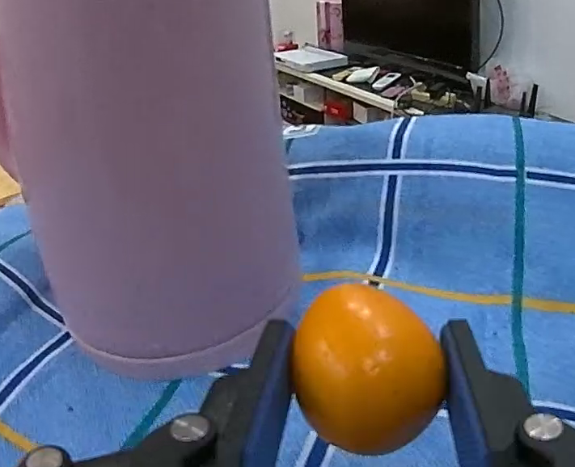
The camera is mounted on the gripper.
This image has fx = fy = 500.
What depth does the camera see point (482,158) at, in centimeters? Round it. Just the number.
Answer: 28
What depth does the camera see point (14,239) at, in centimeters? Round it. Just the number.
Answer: 29
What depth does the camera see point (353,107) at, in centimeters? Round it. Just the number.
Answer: 188
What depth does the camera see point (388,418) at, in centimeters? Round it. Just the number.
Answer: 9
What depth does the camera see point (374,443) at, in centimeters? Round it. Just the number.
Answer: 10
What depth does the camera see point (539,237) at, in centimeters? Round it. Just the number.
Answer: 25
